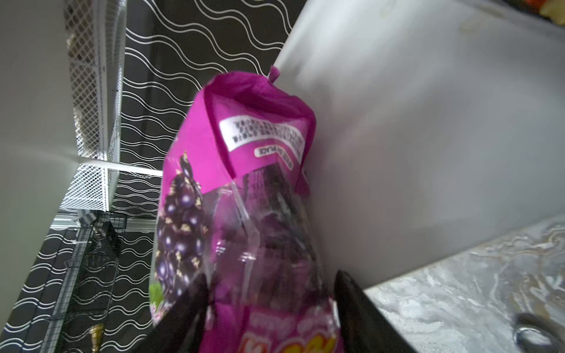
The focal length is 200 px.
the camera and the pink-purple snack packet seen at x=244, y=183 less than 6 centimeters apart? No.
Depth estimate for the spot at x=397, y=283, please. 22.0 centimeters.
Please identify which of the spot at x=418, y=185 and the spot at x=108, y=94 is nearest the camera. The spot at x=418, y=185.
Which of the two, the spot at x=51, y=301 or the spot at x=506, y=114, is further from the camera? The spot at x=51, y=301.
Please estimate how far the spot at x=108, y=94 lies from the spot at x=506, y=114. 29.4 centimeters.
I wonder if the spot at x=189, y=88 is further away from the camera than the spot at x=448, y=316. Yes.
